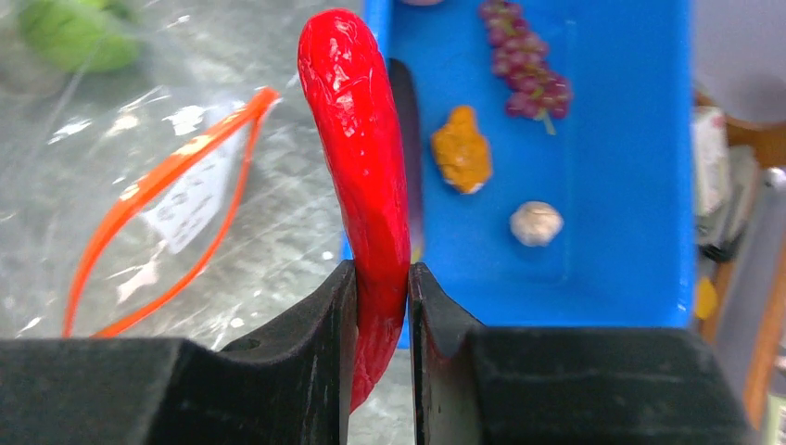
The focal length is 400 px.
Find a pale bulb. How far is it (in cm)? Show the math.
Position in the image: (536, 222)
Edge pixels: (518, 207), (553, 239)
Size in pixels = √((553 − 518)² + (239 − 207)²) = 47 px
Real size ≈ 4.6 cm
Depth = focal length × real size / size in pixels = 400 × 4.6 / 47 = 39.1 cm
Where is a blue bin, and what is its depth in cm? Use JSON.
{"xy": [630, 185], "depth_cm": 38.9}
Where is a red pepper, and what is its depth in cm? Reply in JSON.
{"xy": [357, 139], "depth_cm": 11.6}
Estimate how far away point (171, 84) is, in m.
0.336
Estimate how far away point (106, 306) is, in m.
0.309
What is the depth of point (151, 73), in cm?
33.1
